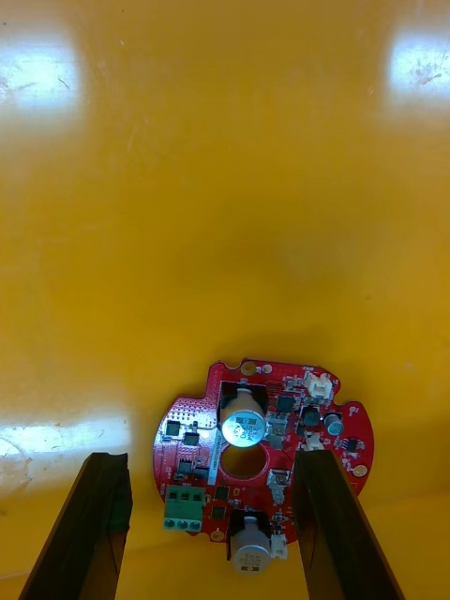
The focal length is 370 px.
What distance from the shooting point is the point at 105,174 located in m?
0.118

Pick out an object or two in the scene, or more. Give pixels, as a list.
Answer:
- board (257, 442)

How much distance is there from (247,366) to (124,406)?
50 mm

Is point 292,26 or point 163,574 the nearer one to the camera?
point 292,26

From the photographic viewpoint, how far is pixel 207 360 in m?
0.144

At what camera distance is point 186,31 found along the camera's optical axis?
0.110 meters

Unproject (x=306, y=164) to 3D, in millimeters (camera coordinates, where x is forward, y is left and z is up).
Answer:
(128, -32, 44)

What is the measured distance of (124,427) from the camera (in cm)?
14.5

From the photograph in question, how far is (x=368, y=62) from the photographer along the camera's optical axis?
0.401ft

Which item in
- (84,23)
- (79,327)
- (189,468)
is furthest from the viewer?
(189,468)

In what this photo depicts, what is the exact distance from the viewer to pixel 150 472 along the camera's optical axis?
0.153m

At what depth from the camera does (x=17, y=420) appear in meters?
0.137

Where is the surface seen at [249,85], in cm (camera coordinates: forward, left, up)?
(11.8, -1.1, 6.6)

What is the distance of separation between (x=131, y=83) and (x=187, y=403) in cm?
11.3

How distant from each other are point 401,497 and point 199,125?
19.8 cm

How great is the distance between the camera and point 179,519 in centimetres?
14.3

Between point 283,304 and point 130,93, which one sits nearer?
point 130,93

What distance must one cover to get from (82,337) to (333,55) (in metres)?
0.128
